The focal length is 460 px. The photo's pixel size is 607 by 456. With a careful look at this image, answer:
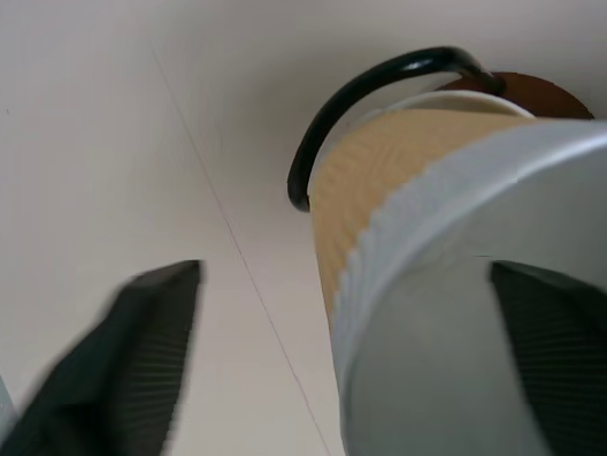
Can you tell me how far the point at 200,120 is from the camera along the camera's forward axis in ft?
1.022

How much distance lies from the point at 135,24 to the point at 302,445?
33.3 centimetres

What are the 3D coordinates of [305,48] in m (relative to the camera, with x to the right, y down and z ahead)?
(0.001, -0.103, 0.261)

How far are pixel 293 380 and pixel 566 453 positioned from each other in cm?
26.7

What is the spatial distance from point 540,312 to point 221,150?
256 mm

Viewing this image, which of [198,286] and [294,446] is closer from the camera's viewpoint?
[198,286]

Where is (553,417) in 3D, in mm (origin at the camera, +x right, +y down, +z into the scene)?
(44, 34, 79)

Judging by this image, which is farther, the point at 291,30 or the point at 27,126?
the point at 27,126

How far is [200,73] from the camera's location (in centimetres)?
30.3

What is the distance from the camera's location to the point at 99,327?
2.62 inches

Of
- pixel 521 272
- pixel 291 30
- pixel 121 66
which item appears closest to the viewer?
pixel 521 272

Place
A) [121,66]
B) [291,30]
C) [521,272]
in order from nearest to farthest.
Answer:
1. [521,272]
2. [291,30]
3. [121,66]

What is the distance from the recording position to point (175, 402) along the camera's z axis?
0.275 feet

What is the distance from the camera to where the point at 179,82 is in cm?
31.2

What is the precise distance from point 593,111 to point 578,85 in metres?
0.014

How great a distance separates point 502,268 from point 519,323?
0.013 metres

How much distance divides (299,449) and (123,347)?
31.6cm

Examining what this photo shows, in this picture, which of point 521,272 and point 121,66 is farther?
point 121,66

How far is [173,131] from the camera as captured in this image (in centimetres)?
32.5

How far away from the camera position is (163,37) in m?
0.311

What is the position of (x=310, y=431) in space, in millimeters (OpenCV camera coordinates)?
(6, 151, 331)

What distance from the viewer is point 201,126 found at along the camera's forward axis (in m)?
0.313

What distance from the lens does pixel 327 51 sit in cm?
25.5
